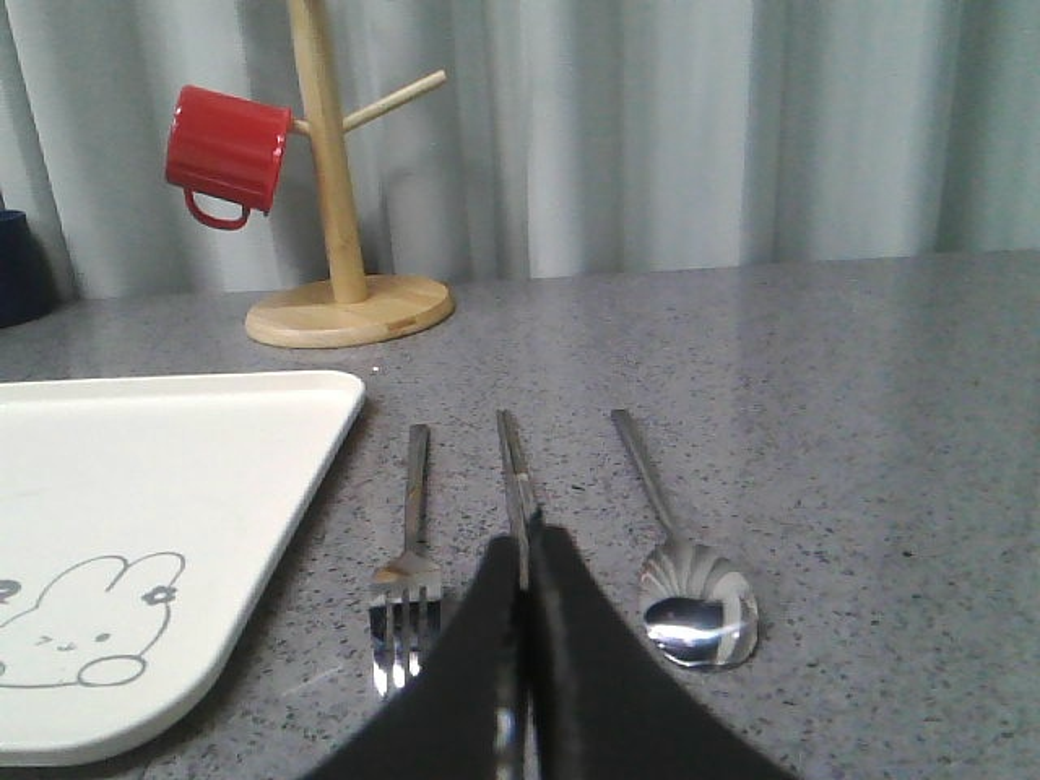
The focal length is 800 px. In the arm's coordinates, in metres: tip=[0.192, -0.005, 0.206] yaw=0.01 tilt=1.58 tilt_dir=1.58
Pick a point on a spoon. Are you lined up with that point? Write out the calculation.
Spoon: pixel (699, 610)
Where the gripper would land if lowered straight down: below the image
Error right in the image ~ 0.047 m
Error up in the image ~ 0.112 m
Image right, in the arm's axes = (cos(yaw), sin(yaw)) = (cos(0.01), sin(0.01)) = (1.000, 0.010)
Image up, in the arm's axes = (-sin(yaw), cos(yaw)) = (-0.010, 1.000)
Move = error right * image right + error up * image up = 0.047 * (1.000, 0.010) + 0.112 * (-0.010, 1.000) = (0.046, 0.112) m
New position = tip + move = (0.192, -0.005) + (0.046, 0.112) = (0.238, 0.107) m
Distance to move = sqrt(0.046**2 + 0.112**2) = 0.121 m
Lined up (within 0.02 m)? 0.121 >= 0.02, so no
